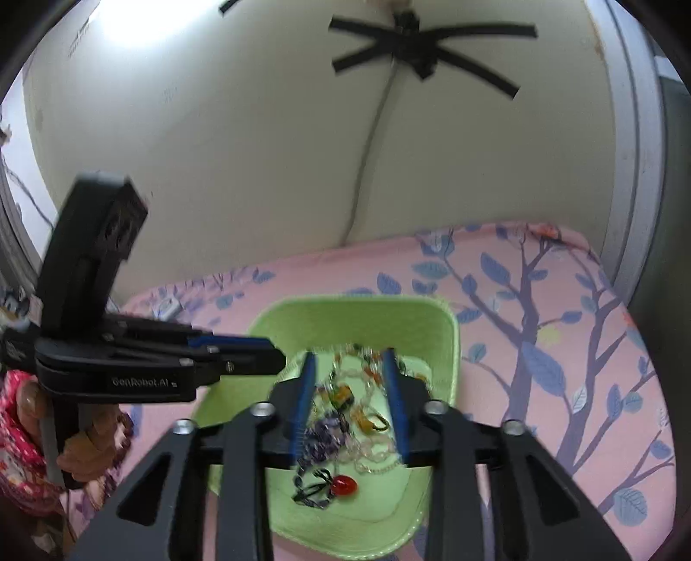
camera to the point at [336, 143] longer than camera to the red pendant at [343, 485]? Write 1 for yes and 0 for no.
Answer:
1
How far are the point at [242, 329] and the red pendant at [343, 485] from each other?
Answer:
approx 25 cm
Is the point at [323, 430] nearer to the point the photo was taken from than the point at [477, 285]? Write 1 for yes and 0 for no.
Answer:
1
